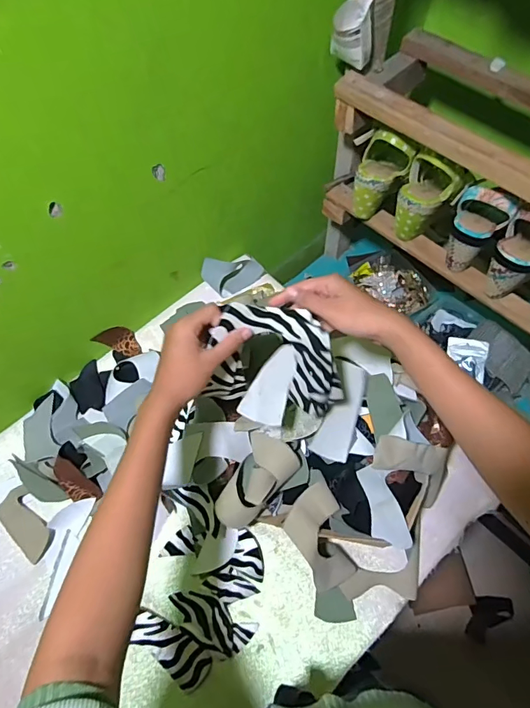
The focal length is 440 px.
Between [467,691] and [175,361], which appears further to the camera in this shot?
[467,691]

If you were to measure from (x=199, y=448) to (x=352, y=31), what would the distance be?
0.612 m

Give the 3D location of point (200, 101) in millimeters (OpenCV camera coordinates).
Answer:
(-89, -347, 604)

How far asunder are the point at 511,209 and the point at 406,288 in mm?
320

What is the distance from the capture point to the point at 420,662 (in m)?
1.225

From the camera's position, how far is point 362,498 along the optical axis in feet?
1.734

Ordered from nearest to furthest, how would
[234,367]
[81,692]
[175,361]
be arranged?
[81,692] → [175,361] → [234,367]

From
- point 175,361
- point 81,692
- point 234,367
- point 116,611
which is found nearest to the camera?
point 81,692

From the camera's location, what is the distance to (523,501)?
35.9cm

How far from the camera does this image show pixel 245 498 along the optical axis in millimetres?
570

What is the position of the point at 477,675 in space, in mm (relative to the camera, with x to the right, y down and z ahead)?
(577, 873, 1193)

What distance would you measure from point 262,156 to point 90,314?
395mm

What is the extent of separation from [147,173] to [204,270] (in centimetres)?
22.3

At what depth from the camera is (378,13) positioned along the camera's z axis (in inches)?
24.56

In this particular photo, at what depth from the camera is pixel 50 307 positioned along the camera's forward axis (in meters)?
0.672

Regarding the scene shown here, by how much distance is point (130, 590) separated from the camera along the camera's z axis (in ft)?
1.157

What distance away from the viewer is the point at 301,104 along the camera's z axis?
0.728 meters

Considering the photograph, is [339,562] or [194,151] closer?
[339,562]

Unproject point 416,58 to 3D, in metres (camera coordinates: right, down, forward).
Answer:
(0.246, -0.478, 0.711)

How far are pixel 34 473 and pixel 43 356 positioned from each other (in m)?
0.184

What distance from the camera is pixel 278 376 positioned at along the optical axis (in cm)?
54.5

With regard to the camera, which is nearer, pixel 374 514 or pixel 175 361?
pixel 175 361

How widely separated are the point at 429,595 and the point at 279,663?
2.911 feet
